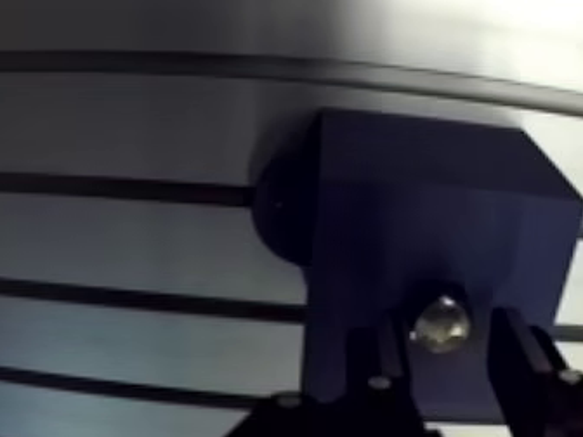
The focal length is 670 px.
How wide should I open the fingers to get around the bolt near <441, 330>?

1.5 centimeters

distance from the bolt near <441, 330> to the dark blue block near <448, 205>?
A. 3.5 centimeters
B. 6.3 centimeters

A

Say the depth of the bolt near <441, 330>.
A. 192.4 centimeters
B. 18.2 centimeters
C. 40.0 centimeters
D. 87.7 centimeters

B

